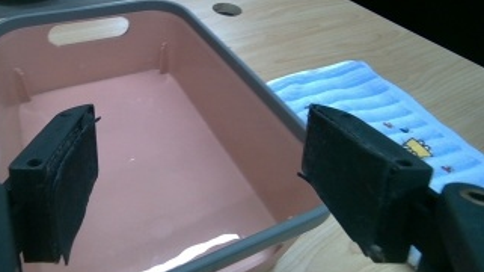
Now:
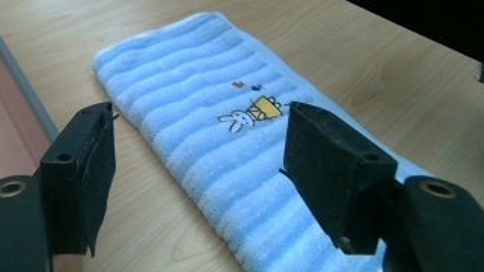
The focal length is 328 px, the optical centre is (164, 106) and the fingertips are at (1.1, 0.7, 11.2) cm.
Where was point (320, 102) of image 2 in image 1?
[467, 151]
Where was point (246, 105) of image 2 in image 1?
[398, 143]
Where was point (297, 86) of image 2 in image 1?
[444, 135]
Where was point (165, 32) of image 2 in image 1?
[318, 73]
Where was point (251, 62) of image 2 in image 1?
[396, 108]
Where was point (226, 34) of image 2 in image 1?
[373, 81]
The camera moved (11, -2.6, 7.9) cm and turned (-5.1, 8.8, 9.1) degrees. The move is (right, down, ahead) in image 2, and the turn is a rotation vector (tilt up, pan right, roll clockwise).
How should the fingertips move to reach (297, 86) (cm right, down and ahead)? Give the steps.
Same point in image 1: (444, 135)
Lens distortion: small
Without the rotation = (444, 135) rotated by (5.1, -8.8, -9.1) degrees = (366, 68)
Shift in x = 366 − 297 = 69 px
Pixels from centre = 366 − 164 = 202 px
Depth = (focal length × move right − pixels from centre × move ahead) ÷ shift = (328 × 11 − 202 × 7.9) ÷ 69 = (3608 − 1595.8) ÷ 69 = 2012.2 ÷ 69 = 29.2 cm
Right of the camera = (x − centre x) × depth ÷ focal length = (297 − 164) × 29.2 ÷ 328 = 11.8 cm
Down from the camera = (y − centre y) × depth ÷ focal length = (86 − 106) × 29.2 ÷ 328 = -1.8 cm
Offset = (right, down, depth) − fingertips = (11.8, -1.8, 29.2) − (1.1, 0.7, 11.2) = (10.7, -2.5, 18.0) cm
Would the fingertips close on that exact spot? no
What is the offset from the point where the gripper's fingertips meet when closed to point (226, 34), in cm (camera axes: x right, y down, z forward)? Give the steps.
Same point in image 1: (373, 81)
Lens distortion: small
Without the rotation = (373, 81) rotated by (5.1, -8.8, -9.1) degrees = (302, 28)
Shift in x = 302 − 226 = 76 px
Pixels from centre = 302 − 164 = 138 px
Depth = (focal length × move right − pixels from centre × move ahead) ÷ shift = (328 × 11 − 138 × 7.9) ÷ 76 = (3608 − 1090.2) ÷ 76 = 2517.8 ÷ 76 = 33.1 cm
Right of the camera = (x − centre x) × depth ÷ focal length = (226 − 164) × 33.1 ÷ 328 = 6.3 cm
Down from the camera = (y − centre y) × depth ÷ focal length = (34 − 106) × 33.1 ÷ 328 = -7.3 cm
Offset = (right, down, depth) − fingertips = (6.3, -7.3, 33.1) − (1.1, 0.7, 11.2) = (5.2, -8.0, 21.9) cm
Would the fingertips close on that exact spot? no
